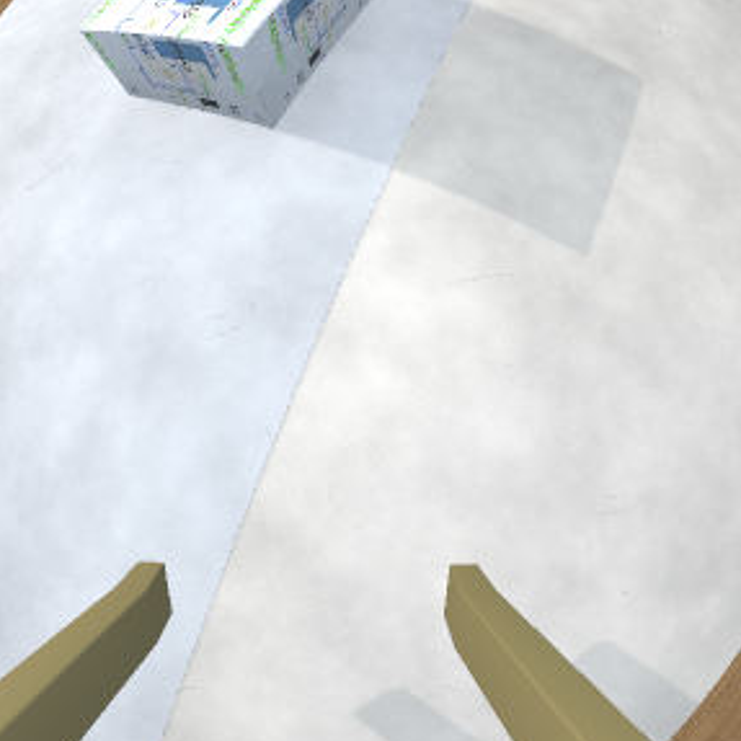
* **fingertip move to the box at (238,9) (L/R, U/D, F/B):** 3cm left, 21cm up, 4cm forward
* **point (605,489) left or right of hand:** right
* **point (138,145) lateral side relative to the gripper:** left
